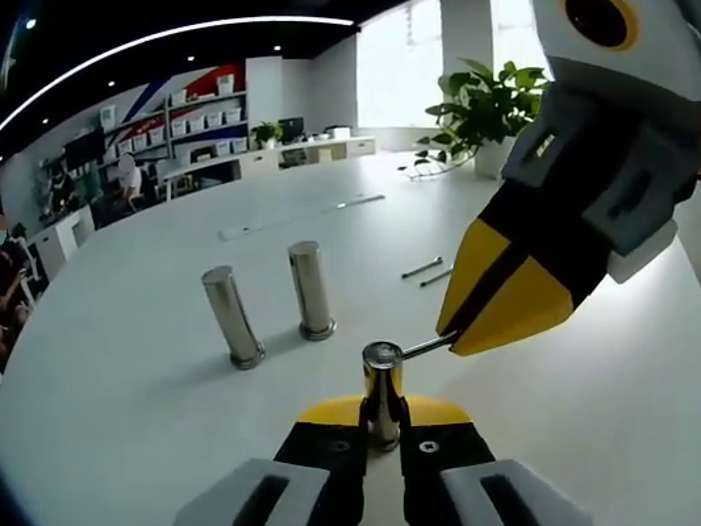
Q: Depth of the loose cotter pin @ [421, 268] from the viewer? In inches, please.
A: 10.3 in
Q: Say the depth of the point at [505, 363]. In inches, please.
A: 5.9 in
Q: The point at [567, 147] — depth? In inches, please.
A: 3.0 in
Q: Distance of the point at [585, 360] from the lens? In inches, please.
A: 5.2 in
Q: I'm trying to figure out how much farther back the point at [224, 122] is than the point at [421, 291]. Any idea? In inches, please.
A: 152.5 in
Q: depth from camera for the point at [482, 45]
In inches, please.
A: 73.1 in
